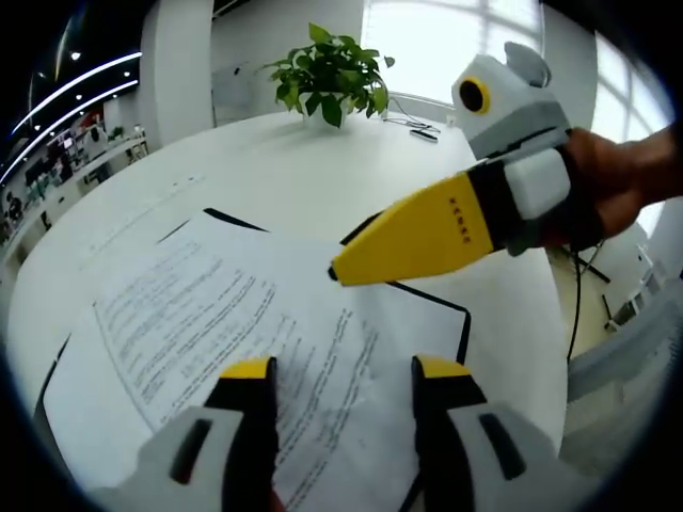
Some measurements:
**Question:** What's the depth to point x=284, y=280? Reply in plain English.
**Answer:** Measured from the camera, point x=284, y=280 is 168 millimeters away.

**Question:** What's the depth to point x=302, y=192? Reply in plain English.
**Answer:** Measured from the camera, point x=302, y=192 is 293 millimeters away.

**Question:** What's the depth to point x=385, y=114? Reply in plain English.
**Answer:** Measured from the camera, point x=385, y=114 is 1016 millimeters away.

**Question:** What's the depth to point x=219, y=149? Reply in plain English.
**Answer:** Measured from the camera, point x=219, y=149 is 478 millimeters away.

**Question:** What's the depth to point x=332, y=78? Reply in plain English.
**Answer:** Measured from the camera, point x=332, y=78 is 479 millimeters away.

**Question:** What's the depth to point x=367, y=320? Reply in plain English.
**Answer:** Measured from the camera, point x=367, y=320 is 144 millimeters away.

